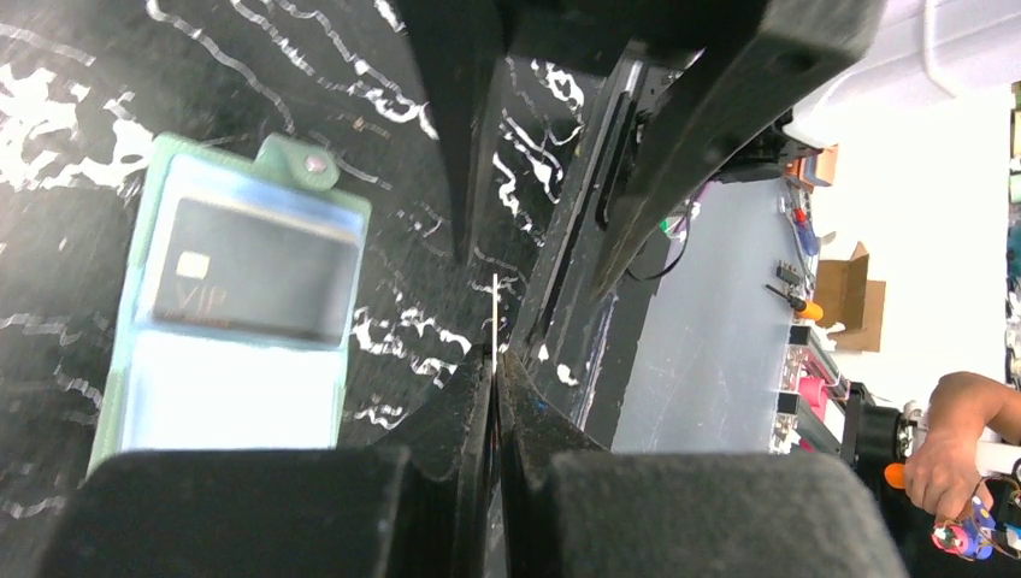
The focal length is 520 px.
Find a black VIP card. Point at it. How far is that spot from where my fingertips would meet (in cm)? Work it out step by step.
Where the fingertips would meet: at (492, 356), depth: about 14.9 cm
Black VIP card: at (257, 277), depth: about 23.8 cm
Ahead = object depth - fingertip depth = 23.8 - 14.9 = 8.9 cm
Right of the fingertips: about -11.0 cm
Down from the fingertips: about -2.5 cm
Distance = sqrt(ahead^2 + right^2 + down^2) = sqrt(8.9^2 + (-11.0)^2 + (-2.5)^2) = 14.4 cm
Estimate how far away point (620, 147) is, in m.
0.461
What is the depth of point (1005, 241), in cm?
185.3
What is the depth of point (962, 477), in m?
0.698
